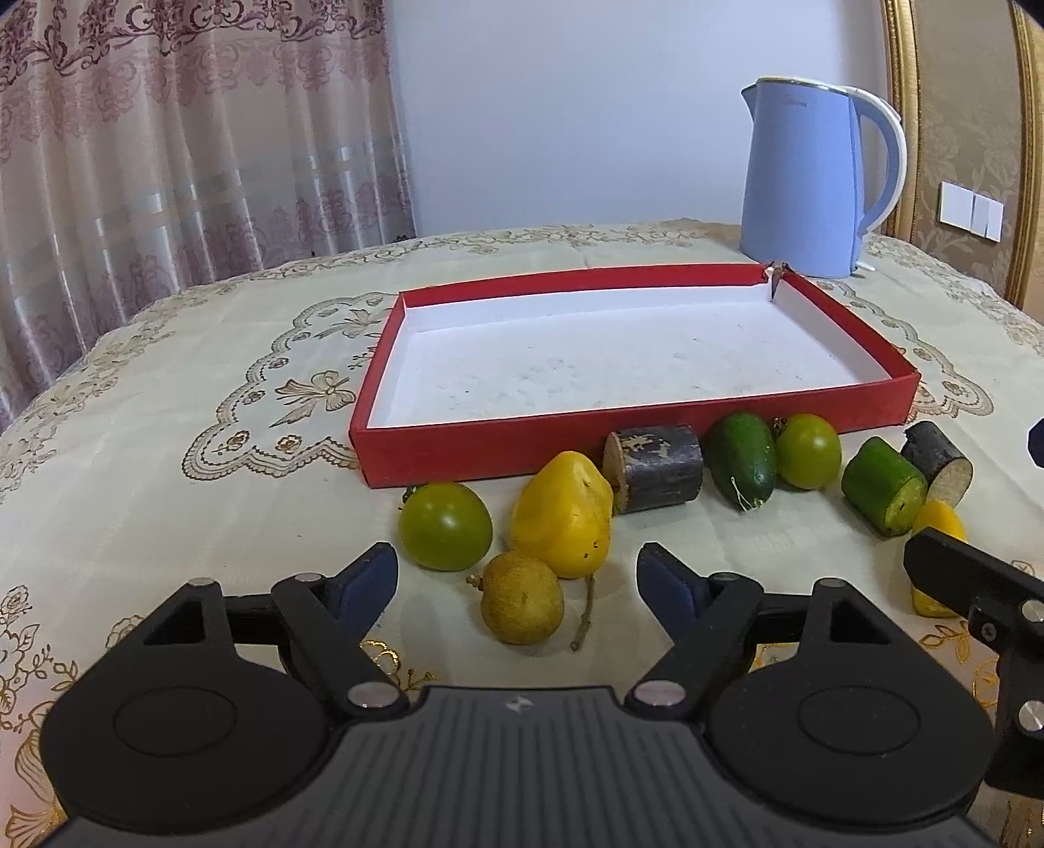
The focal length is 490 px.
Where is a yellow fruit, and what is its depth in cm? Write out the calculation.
Location: (563, 511)
Edge pixels: (524, 487), (609, 539)
Size in pixels = sqrt((609 - 524)^2 + (539 - 487)^2) = 100 px
Physical size ≈ 3.6 cm
Depth = focal length * physical size / size in pixels = 490 * 3.6 / 100 = 17.6 cm
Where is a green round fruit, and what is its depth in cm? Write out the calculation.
Location: (444, 522)
Edge pixels: (399, 527), (492, 527)
Size in pixels = 492 - 399 = 93 px
Physical size ≈ 3.5 cm
Depth = focal length * physical size / size in pixels = 490 * 3.5 / 93 = 18.4 cm
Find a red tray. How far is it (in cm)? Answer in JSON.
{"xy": [425, 431], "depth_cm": 20.5}
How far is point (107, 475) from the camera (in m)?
0.250
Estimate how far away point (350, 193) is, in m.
1.143
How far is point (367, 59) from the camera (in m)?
1.011
